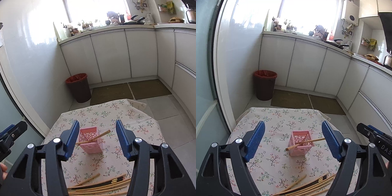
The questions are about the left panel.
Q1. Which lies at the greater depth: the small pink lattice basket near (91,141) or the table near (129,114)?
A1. The table

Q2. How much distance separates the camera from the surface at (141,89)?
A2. 42.0 in

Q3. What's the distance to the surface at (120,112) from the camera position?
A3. 19.7 in

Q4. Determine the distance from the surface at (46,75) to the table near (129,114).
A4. 29.5 in

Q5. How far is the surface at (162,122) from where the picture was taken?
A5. 24.7 in

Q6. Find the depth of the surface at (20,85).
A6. 17.6 in

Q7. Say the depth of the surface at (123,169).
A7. 10.2 in

